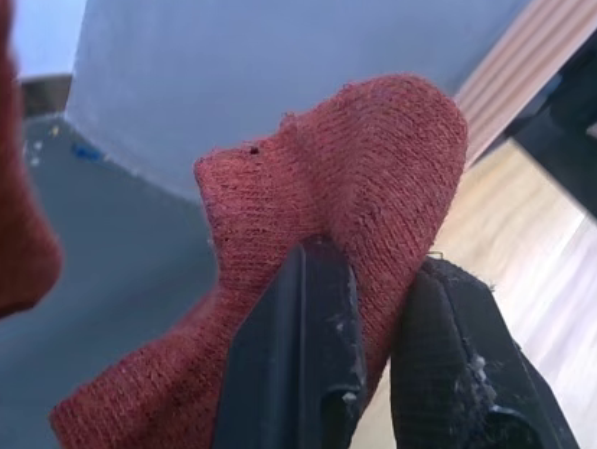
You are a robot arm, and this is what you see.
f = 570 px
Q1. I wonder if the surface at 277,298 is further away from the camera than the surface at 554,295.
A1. Nope.

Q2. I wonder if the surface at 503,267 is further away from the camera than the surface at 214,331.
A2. Yep.

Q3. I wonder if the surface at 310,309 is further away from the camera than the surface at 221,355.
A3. Nope.

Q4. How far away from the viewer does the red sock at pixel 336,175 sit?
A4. 4.1in.

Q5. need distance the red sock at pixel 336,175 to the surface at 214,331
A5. 1.4in.

